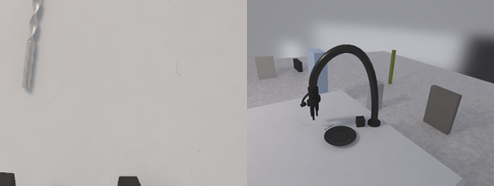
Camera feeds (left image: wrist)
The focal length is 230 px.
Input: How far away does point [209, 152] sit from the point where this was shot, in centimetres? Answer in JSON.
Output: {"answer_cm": 16.3}
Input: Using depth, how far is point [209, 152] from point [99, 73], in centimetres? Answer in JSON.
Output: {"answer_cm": 10.0}
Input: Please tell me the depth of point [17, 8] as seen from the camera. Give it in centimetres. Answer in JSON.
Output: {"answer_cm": 10.8}
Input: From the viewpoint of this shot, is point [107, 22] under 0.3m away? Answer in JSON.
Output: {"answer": true}
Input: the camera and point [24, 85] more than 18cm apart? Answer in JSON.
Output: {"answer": false}
